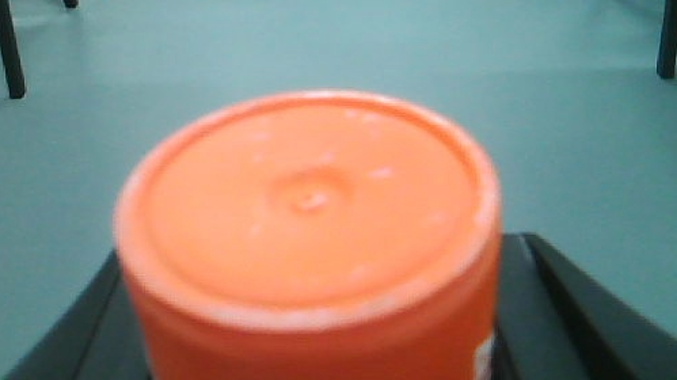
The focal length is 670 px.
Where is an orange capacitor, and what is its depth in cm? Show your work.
Pixel: (308, 243)
Opposite edges: (122, 268), (498, 268)
Span in the image = 498 - 122 = 376 px
Actual span: about 4.2 cm
Depth = focal length * actual span / span in the image = 670 * 4.2 / 376 = 7.5 cm
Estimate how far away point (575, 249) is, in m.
1.366
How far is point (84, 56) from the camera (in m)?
2.091
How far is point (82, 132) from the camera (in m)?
1.784
